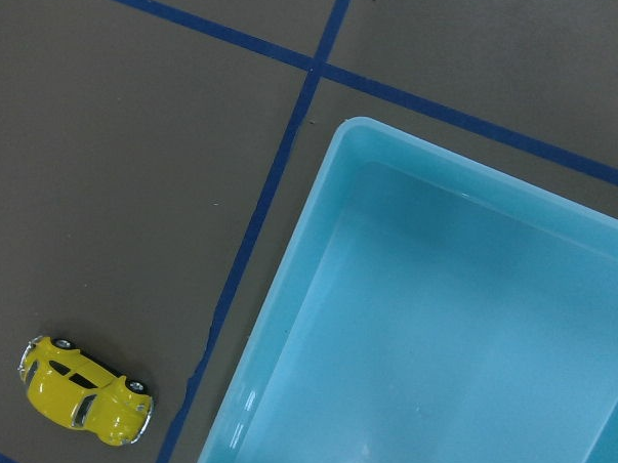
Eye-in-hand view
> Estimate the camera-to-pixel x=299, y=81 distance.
0.350m
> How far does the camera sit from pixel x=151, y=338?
0.379m
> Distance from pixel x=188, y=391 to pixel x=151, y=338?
0.052m
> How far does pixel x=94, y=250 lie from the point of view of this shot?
0.382m
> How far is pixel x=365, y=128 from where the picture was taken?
0.284m
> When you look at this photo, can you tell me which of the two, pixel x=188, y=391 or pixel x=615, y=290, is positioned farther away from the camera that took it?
pixel x=188, y=391
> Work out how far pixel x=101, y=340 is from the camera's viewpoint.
0.386m
